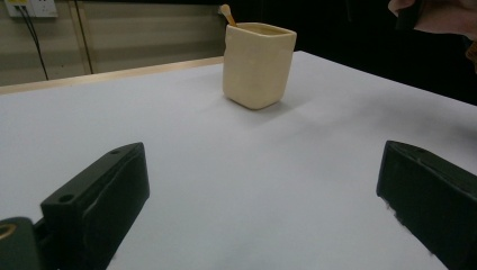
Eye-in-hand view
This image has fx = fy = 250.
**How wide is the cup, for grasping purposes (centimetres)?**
The cup: about 10.0 centimetres.

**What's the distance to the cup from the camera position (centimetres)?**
Close to 32.8 centimetres.

